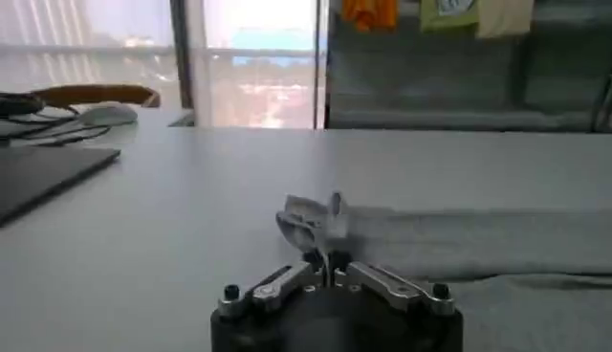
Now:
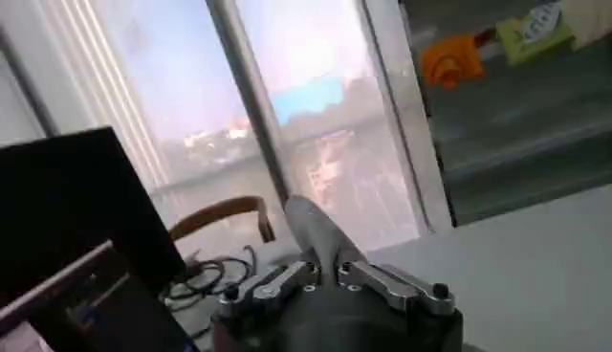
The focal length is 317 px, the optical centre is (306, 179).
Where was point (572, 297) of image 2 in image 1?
[322, 170]
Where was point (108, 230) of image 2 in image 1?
out of view
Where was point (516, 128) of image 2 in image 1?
[414, 102]
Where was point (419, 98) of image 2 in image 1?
[327, 25]
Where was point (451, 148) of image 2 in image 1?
[353, 101]
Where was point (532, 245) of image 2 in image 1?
[333, 145]
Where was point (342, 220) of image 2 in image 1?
hidden
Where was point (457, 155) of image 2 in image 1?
[353, 106]
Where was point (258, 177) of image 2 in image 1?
[165, 75]
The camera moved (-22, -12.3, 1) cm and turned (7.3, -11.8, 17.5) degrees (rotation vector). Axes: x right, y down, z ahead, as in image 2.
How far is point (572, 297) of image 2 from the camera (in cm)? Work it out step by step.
In image 1: (322, 170)
Lens distortion: small
With the camera's turn undone = (322, 170) rotated by (-7.3, 11.8, -17.5) degrees = (391, 196)
Shift in x = 391 − 572 = -181 px
Pixels from centre = 391 − 306 = 85 px
Depth = (focal length × move right − pixels from centre × move ahead) ÷ shift = (317 × (-22) − 85 × 1) ÷ (-181) = (-6974 − 85) ÷ (-181) = -7059 ÷ (-181) = 39.0 cm
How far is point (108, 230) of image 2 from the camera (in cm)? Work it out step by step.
In image 1: out of view, so can't triangulate
Depth ≈ 52.6 cm
